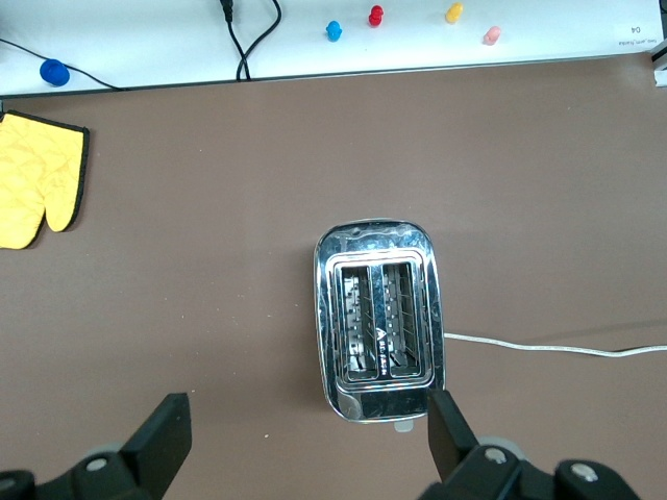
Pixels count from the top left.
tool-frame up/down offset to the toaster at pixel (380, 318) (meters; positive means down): 0.059
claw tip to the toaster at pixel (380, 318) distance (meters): 0.335
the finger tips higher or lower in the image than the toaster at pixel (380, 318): lower
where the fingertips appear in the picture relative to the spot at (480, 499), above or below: above
